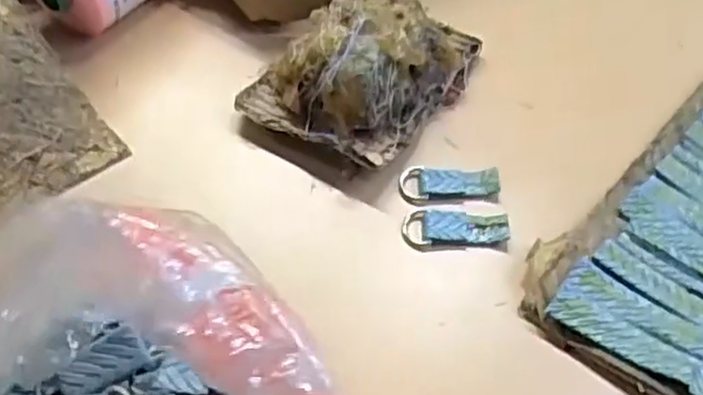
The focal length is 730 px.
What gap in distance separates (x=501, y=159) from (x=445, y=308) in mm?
114

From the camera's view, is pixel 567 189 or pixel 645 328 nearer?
pixel 645 328

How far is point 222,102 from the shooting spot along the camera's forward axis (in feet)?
1.625

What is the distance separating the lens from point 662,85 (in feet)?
1.645

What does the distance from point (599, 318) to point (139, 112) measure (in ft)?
1.028

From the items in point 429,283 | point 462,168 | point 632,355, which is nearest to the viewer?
point 632,355

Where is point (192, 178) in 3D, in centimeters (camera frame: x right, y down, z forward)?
(-9.9, -1.2, 45.6)

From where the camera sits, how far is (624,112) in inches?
19.08

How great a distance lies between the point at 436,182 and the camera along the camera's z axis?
1.466 feet

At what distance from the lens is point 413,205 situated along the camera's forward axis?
440 millimetres

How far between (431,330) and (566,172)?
14.0 cm

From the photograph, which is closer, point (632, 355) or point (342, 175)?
point (632, 355)

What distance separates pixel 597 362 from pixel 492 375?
5.4 centimetres

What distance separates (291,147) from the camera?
0.460m

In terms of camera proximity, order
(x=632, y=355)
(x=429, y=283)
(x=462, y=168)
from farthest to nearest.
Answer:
(x=462, y=168) > (x=429, y=283) > (x=632, y=355)

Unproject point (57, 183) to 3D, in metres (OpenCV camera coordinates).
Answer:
(-0.179, -0.008, 0.448)

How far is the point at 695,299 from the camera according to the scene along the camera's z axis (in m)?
0.392

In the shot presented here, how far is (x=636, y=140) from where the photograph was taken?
46.8cm

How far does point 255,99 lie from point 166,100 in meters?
0.064

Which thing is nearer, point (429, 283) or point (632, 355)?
point (632, 355)

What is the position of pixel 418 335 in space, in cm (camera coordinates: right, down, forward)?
(3.6, 7.3, 39.2)

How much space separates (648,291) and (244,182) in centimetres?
24.1

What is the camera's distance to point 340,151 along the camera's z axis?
0.444 meters
